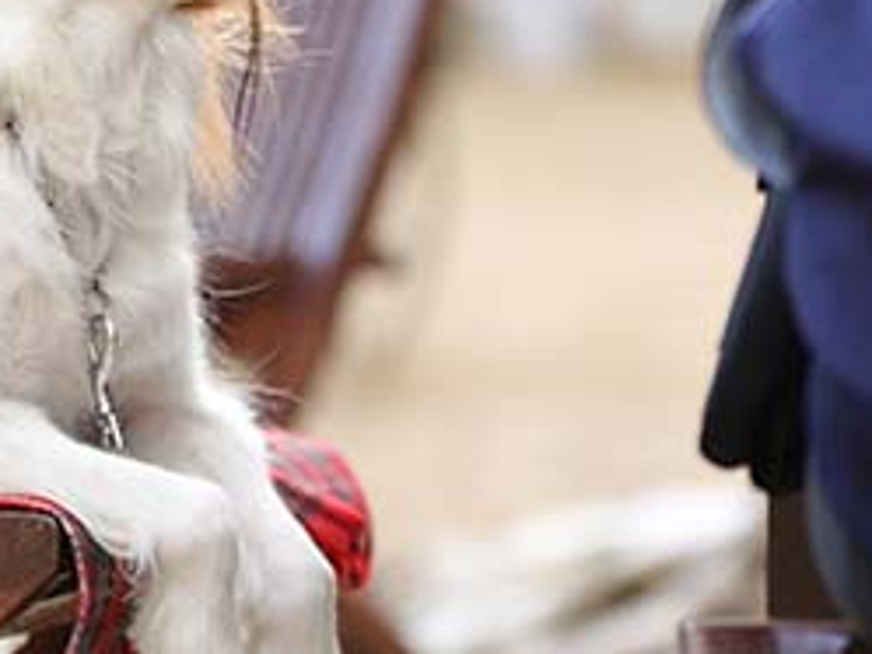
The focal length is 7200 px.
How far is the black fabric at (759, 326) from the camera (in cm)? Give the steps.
Edge pixels: (765, 191), (757, 488)
Physical span ≈ 14.8 cm
Span in pixels = sqrt((765 - 757)^2 + (488 - 191)^2) = 297 px
Depth = focal length * physical span / span in pixels = 7200 * 14.8 / 297 = 358.8 cm
